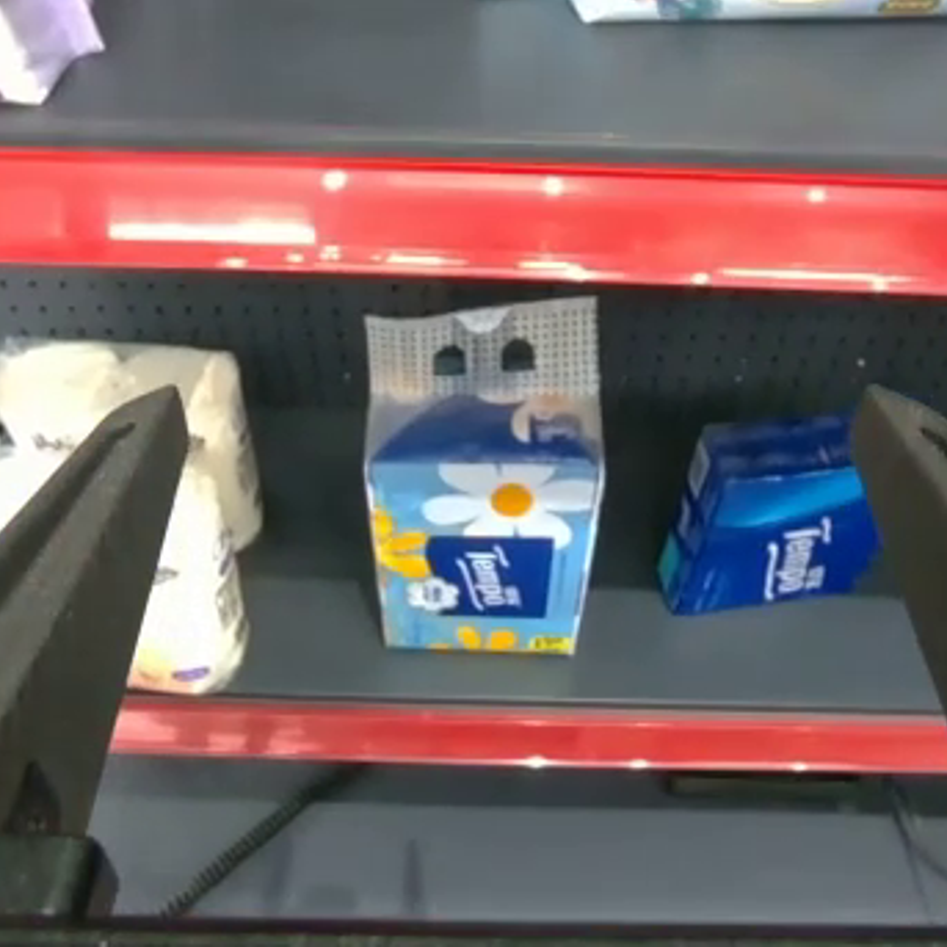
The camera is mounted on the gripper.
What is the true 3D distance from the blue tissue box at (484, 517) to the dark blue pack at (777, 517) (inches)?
Around 7.7 in

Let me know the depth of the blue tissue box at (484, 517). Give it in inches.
Around 20.9 in

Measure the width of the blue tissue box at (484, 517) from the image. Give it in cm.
Around 13.1 cm

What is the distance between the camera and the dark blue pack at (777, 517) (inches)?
Around 23.0 in

